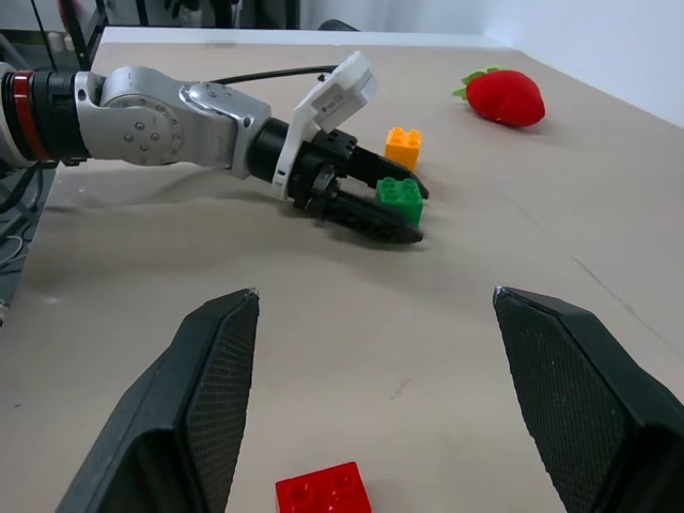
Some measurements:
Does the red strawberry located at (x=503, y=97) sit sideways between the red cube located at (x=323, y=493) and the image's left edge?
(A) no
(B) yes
A
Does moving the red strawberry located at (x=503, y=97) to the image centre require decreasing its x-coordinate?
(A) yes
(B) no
A
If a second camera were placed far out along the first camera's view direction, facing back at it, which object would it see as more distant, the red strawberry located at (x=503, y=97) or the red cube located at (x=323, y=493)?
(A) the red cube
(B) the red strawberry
A
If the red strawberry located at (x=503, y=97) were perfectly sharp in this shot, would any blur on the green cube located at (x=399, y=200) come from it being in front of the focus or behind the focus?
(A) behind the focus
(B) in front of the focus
B
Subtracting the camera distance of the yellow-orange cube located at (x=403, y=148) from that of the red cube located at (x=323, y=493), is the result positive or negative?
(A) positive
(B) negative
B
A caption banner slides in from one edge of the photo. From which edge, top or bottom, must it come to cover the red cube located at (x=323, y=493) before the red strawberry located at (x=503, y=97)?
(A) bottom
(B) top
A
